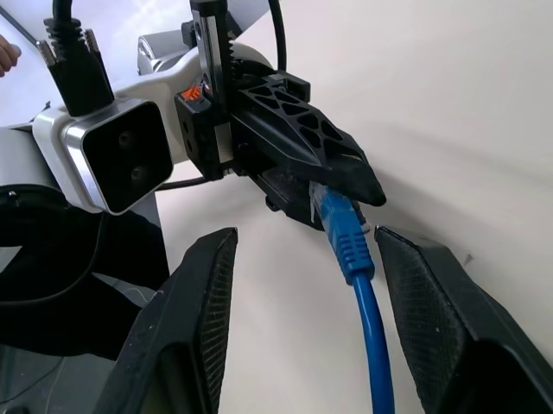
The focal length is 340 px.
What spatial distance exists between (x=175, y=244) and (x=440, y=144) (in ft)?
0.754

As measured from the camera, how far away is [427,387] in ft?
0.228

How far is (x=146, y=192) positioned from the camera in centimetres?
15.2

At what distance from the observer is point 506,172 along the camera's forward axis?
0.182 meters

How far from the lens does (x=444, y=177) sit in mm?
201

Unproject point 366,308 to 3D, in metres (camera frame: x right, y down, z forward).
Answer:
(0.024, 0.025, 0.084)

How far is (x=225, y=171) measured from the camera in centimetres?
16.6

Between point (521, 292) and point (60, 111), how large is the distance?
20.5 cm

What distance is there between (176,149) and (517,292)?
0.562ft

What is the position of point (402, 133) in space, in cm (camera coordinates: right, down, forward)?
(9.3, -5.2, 24.1)

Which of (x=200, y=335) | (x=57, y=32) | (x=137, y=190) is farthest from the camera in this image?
(x=137, y=190)

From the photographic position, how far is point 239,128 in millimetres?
145

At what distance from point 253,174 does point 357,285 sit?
91mm

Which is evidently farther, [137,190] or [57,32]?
[137,190]

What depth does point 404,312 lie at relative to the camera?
8.2 cm

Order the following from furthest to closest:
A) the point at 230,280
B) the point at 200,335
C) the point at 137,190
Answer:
1. the point at 137,190
2. the point at 230,280
3. the point at 200,335

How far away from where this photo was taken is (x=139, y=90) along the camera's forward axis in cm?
15.4

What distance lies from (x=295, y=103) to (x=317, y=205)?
0.042 m

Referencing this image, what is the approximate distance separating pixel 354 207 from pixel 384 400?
0.184 feet

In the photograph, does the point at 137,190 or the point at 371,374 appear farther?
the point at 137,190

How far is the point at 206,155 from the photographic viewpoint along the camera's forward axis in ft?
0.509

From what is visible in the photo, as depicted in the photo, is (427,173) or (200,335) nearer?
(200,335)

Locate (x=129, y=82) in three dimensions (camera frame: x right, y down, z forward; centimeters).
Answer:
(-6.6, -5.7, 15.6)
